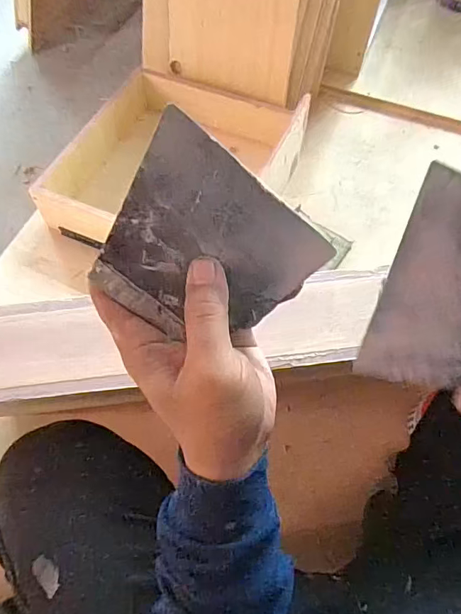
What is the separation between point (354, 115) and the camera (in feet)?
4.073

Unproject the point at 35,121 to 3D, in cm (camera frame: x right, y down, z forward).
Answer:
(-56.4, -53.7, 133.4)

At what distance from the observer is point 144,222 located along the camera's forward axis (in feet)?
0.807

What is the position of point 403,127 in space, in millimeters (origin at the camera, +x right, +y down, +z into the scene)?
(461, -476, 1224)

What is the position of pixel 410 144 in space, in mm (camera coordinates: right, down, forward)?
(470, -422, 1199)

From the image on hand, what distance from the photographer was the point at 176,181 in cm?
23.9

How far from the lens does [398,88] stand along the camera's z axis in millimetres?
1275

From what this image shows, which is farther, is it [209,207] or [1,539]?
[1,539]

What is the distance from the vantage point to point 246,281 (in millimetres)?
257

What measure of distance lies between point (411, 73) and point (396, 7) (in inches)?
11.64

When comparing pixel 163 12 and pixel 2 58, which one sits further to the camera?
pixel 2 58

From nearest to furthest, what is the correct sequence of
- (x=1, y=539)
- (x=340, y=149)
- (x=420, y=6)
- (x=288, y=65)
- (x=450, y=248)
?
1. (x=450, y=248)
2. (x=1, y=539)
3. (x=288, y=65)
4. (x=340, y=149)
5. (x=420, y=6)

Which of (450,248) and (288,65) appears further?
(288,65)

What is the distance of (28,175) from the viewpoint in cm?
115.9

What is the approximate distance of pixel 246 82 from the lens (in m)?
1.099

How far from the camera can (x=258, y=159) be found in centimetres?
115.2

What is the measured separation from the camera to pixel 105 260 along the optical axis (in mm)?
251

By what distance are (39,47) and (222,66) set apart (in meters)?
0.581

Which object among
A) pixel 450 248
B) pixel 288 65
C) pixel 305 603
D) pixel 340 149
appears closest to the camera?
pixel 450 248

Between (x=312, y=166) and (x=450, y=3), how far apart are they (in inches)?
31.46

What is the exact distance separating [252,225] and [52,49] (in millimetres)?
1383

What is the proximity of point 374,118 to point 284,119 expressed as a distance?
0.307m

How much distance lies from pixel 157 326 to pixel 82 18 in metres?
1.419
